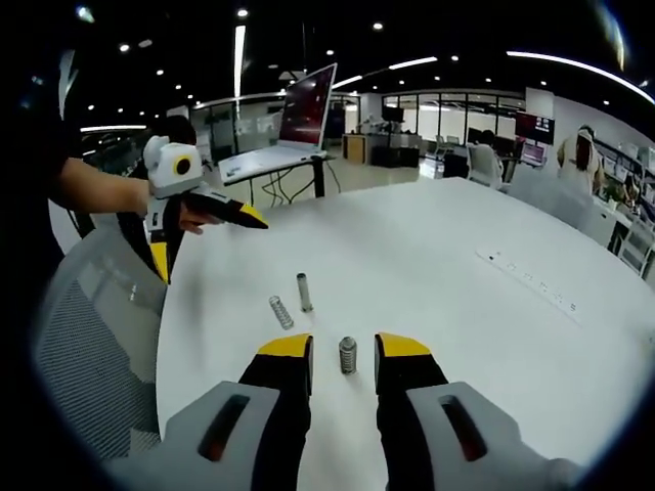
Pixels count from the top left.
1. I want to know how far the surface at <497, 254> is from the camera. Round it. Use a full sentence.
The camera sees the surface at <497, 254> at a depth of 37 centimeters.
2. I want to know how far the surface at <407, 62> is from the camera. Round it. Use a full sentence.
The camera sees the surface at <407, 62> at a depth of 342 centimeters.
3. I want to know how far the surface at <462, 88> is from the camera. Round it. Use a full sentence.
The camera sees the surface at <462, 88> at a depth of 401 centimeters.
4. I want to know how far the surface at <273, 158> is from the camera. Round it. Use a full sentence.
The camera sees the surface at <273, 158> at a depth of 54 centimeters.
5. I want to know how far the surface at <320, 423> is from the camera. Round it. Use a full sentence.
The camera sees the surface at <320, 423> at a depth of 14 centimeters.
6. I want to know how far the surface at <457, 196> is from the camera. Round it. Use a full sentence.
The camera sees the surface at <457, 196> at a depth of 71 centimeters.
